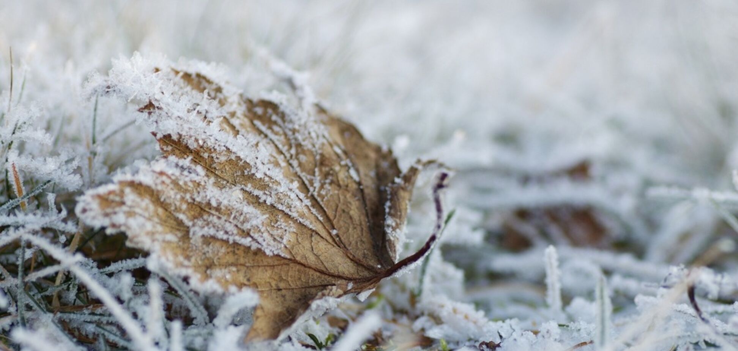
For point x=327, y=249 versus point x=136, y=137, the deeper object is point x=136, y=137.
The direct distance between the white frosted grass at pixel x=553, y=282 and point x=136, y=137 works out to ninety-nine millimetres.
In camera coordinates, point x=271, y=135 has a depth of one hundred forty-five millimetres.
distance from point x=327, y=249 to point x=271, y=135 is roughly twenty-eight millimetres
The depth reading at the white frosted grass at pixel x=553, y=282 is one hundred fifty-two millimetres.
